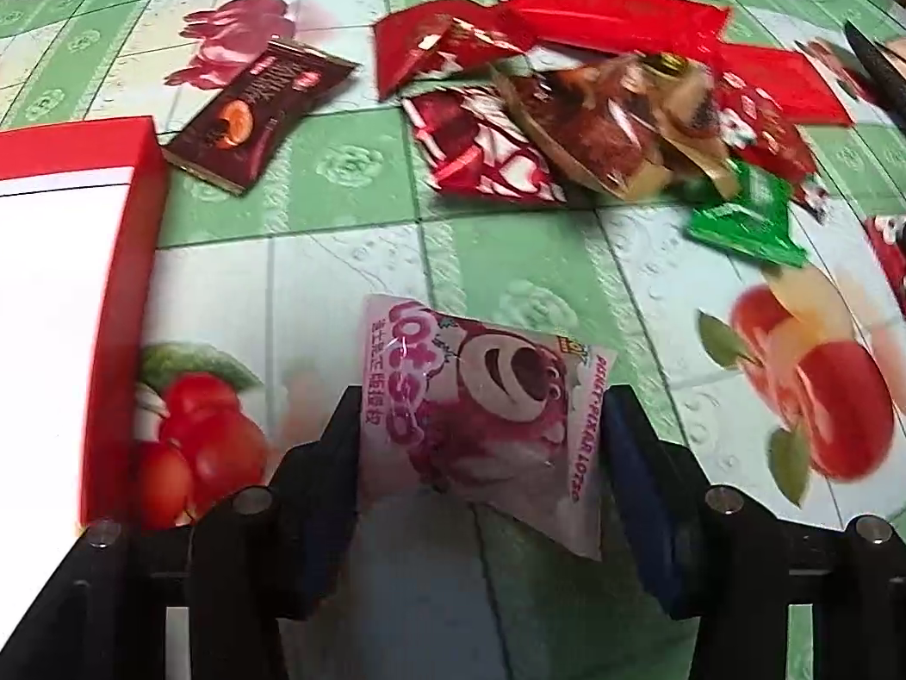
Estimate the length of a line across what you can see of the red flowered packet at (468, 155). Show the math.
Physical span ≈ 3.3 cm
Opposite edges: (429, 169), (525, 135)
Apparent span = √((525 − 429)² + (169 − 135)²) = 102 px
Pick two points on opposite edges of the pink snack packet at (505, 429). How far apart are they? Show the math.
Physical span ≈ 5.0 cm
Opposite edges: (363, 396), (597, 451)
Apparent span = √((597 − 363)² + (451 − 396)²) = 240 px
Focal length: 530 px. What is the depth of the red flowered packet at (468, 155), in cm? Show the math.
Distance from the camera = focal length × physical span ÷ apparent span = 530 × 3.3 ÷ 102 = 17.1 cm
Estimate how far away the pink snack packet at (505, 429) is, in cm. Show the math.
Distance from the camera = focal length × physical span ÷ apparent span = 530 × 5.0 ÷ 240 = 11.0 cm
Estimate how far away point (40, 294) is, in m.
0.122
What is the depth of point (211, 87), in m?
0.195
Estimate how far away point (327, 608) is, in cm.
9.7
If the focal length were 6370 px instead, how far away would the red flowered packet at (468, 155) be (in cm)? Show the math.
Distance from the camera = focal length × physical span ÷ apparent span = 6370 × 3.3 ÷ 102 = 206.1 cm
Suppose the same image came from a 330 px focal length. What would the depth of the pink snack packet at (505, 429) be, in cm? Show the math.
Distance from the camera = focal length × physical span ÷ apparent span = 330 × 5.0 ÷ 240 = 6.9 cm
